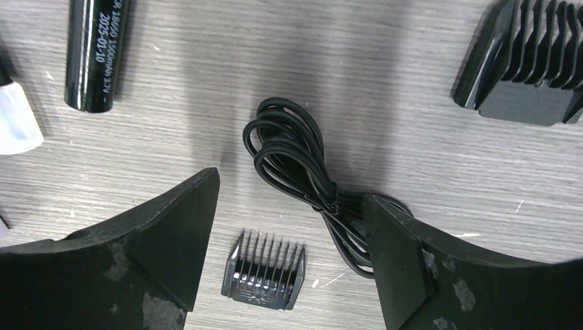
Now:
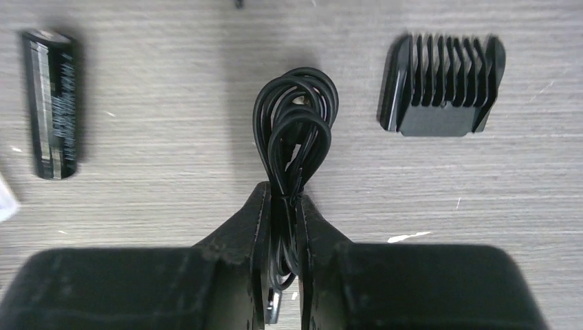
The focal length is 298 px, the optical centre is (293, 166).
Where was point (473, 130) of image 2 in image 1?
[564, 121]
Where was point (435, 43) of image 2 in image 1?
[544, 9]
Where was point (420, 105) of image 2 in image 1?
[511, 81]
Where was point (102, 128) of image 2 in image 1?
[144, 63]
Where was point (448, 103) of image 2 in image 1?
[544, 82]
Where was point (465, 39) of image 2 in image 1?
[581, 7]
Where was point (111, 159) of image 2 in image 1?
[147, 100]
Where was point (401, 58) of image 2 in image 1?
[499, 22]
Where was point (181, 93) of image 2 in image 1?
[237, 33]
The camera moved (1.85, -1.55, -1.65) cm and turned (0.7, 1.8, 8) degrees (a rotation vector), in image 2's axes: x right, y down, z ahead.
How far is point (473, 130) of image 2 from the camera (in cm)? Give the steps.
Match in image 1: (564, 121)
Lens distortion: small
Corrected for the turn = (564, 121) rotated by (-0.7, -1.8, -8) degrees = (538, 90)
Shift in x = 538 - 473 = 65 px
Pixels from centre = 538 - 293 = 245 px
Depth = (focal length * move right - pixels from centre * move ahead) / shift = (298 * 1.85 - 245 * (-1.65)) / 65 = (551.3 - (-404.25)) / 65 = 955.55 / 65 = 14.7 cm
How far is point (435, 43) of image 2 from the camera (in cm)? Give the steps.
Match in image 1: (544, 9)
Lens distortion: small
Corrected for the turn = (544, 9) rotated by (-0.7, -1.8, -8) degrees = (504, -14)
Shift in x = 504 - 435 = 69 px
Pixels from centre = 504 - 293 = 211 px
Depth = (focal length * move right - pixels from centre * move ahead) / shift = (298 * 1.85 - 211 * (-1.65)) / 69 = (551.3 - (-348.15)) / 69 = 899.45 / 69 = 13.0 cm
